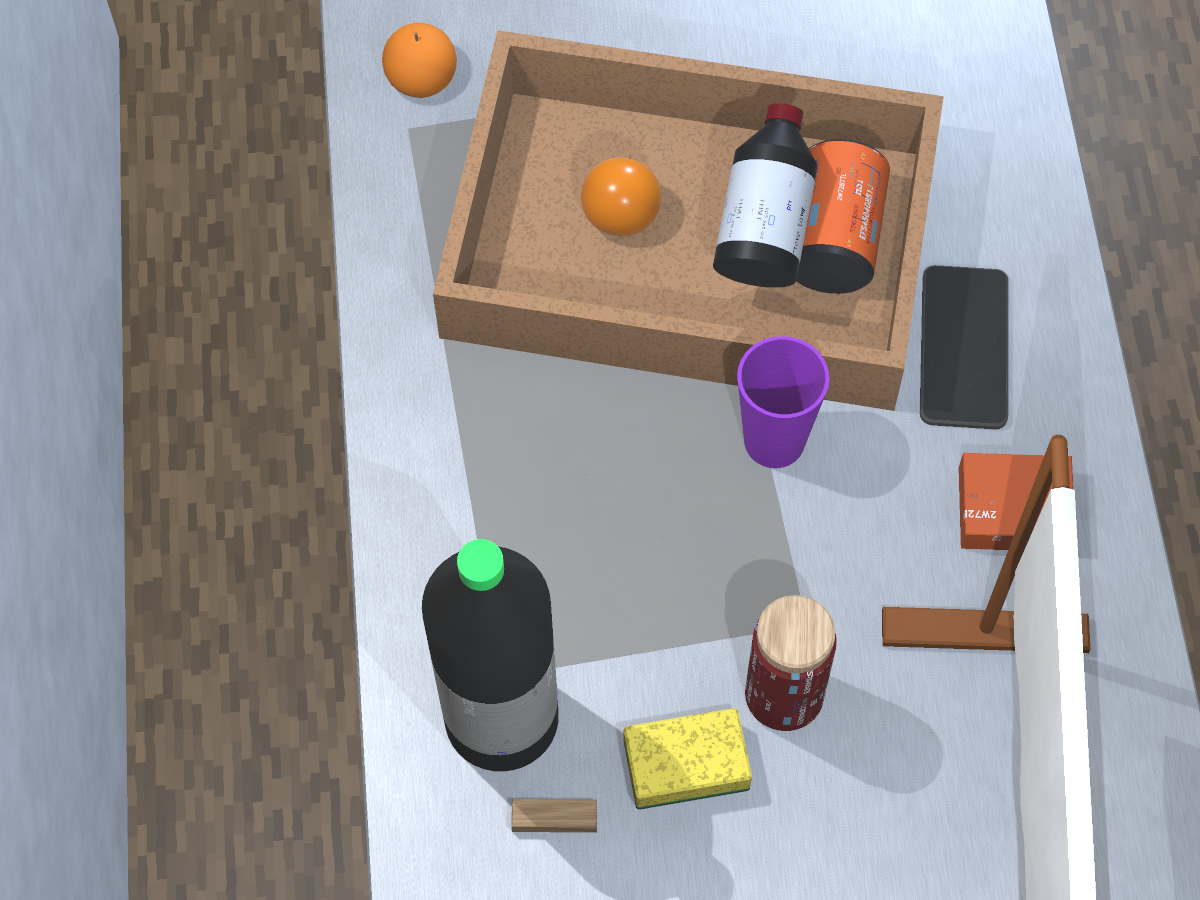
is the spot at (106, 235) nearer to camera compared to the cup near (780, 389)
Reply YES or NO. NO
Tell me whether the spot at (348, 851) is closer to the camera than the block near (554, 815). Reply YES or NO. NO
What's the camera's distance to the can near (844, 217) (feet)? ~6.3 ft
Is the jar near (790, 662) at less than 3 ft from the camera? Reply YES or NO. NO
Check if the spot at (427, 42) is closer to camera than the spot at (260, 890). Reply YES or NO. YES
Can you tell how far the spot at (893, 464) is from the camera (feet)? ~6.2 ft
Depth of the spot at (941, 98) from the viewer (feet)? ~6.4 ft
